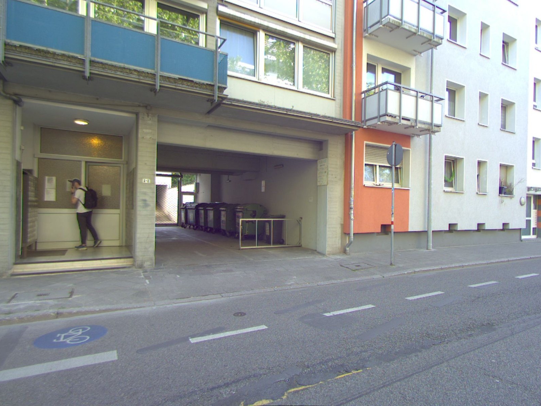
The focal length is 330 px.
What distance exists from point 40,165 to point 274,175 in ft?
24.6

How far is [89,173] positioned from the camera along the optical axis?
9529 millimetres

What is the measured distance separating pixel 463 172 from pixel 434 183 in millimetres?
1820

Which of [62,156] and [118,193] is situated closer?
[62,156]

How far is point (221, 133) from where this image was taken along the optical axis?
9.07 metres

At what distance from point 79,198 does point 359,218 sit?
25.8 ft

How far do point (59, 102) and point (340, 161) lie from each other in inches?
286

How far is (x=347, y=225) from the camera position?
10127 millimetres

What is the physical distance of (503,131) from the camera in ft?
46.5

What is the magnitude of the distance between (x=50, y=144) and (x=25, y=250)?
8.63 ft

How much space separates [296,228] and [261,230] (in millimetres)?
2800

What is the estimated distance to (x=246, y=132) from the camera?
30.8 ft

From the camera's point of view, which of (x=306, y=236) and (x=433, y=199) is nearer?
(x=306, y=236)

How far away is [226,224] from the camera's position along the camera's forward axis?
14652 mm

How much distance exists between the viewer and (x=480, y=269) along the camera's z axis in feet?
27.2

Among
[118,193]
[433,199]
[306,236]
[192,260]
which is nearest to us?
[192,260]

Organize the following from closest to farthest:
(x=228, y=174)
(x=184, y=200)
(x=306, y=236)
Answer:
(x=306, y=236), (x=228, y=174), (x=184, y=200)

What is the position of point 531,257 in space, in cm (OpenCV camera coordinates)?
(850, 171, 1036)

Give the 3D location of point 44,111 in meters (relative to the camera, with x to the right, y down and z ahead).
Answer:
(-5.08, -1.98, 7.82)

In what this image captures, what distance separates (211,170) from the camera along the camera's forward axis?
1629 centimetres

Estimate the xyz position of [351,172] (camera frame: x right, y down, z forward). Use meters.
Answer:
(2.47, -0.89, 10.02)

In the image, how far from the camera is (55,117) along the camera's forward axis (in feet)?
27.5
